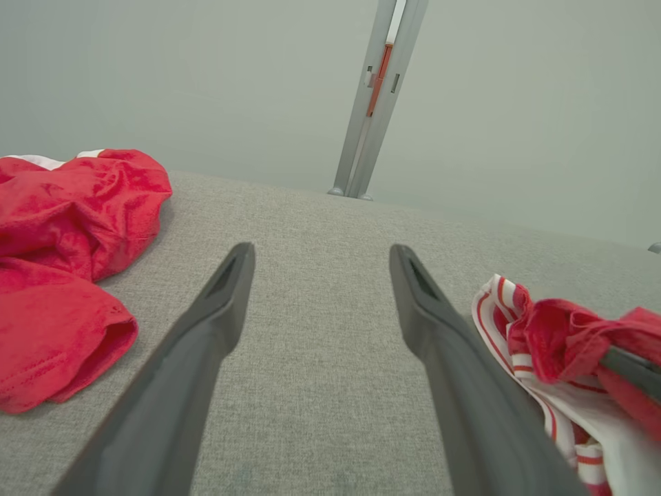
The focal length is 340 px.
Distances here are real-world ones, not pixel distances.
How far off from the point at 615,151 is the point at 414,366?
2.978ft

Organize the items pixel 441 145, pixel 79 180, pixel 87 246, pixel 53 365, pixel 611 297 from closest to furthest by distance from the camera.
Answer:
pixel 53 365, pixel 87 246, pixel 79 180, pixel 611 297, pixel 441 145

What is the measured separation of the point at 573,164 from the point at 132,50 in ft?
3.237

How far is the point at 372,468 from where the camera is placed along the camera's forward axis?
18.1 centimetres

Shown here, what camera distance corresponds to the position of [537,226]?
0.914 meters

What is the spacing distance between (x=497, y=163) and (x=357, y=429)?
764mm

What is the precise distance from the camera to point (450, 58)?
2.122ft

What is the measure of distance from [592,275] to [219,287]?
478 millimetres

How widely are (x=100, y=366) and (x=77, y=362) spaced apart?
1.3cm

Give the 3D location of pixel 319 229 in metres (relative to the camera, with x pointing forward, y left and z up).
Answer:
(0.354, 0.012, 0.020)

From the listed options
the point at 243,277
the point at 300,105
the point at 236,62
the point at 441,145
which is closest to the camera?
the point at 243,277

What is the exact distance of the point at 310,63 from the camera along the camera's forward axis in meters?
0.630

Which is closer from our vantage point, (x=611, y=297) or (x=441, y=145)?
(x=611, y=297)

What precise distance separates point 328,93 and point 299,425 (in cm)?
62.9

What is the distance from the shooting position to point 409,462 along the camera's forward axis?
18.8cm

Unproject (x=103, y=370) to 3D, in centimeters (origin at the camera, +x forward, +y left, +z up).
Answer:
(17.6, 12.4, -6.7)

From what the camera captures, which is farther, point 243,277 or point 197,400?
point 243,277

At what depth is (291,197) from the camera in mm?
422

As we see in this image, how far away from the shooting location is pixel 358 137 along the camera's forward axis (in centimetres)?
72.7

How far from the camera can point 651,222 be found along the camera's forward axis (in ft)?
3.177

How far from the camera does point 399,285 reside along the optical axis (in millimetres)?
98

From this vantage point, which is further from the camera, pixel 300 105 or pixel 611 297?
pixel 300 105

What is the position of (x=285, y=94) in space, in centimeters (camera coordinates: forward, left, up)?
(65.6, 9.0, 30.6)
